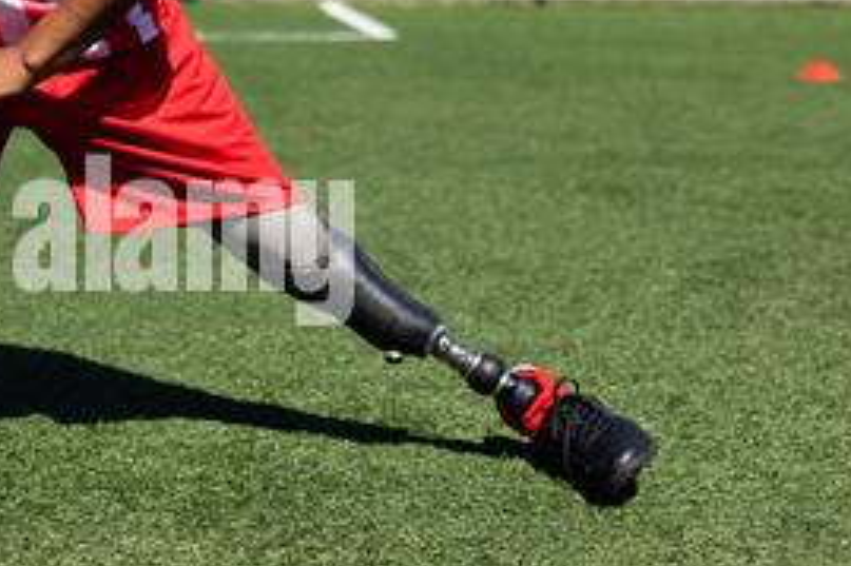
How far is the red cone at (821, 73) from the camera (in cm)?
1021.5
